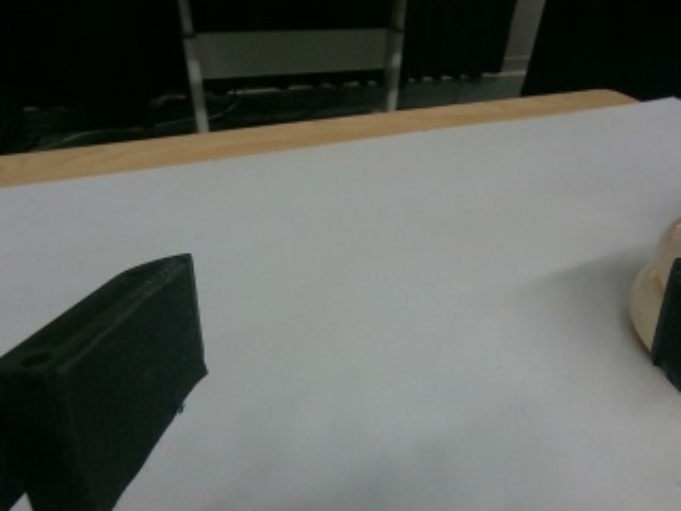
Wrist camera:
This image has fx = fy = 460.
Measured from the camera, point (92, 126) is 173.1 centimeters away.
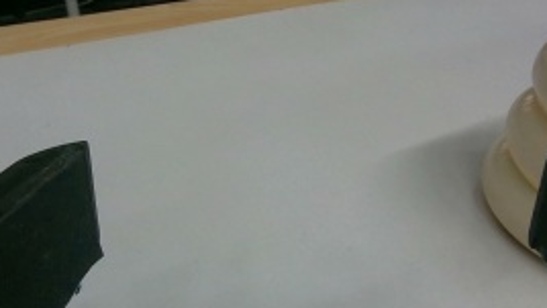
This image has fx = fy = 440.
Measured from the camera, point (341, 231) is 22.8 centimeters away.
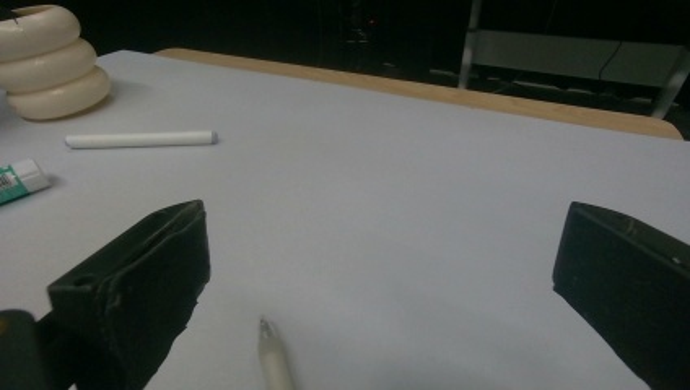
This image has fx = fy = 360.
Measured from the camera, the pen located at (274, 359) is 16.2 centimeters away.
